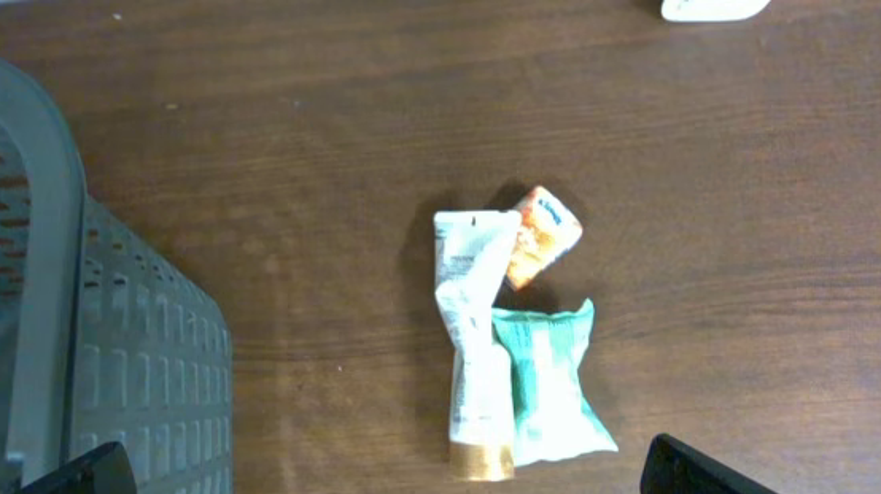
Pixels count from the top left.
What horizontal direction, left or right, takes the grey slotted plastic basket @ (x=56, y=342) to the orange packet @ (x=551, y=231) in this picture?
Right.
Looking across the image horizontally, which side of the teal packet @ (x=560, y=429) are the gripper fingers on?
Left.
Suppose the grey slotted plastic basket @ (x=56, y=342) doesn't move. Would the orange packet @ (x=551, y=231) have to travel farther from the camera or closer to the camera to reach it?
Closer.
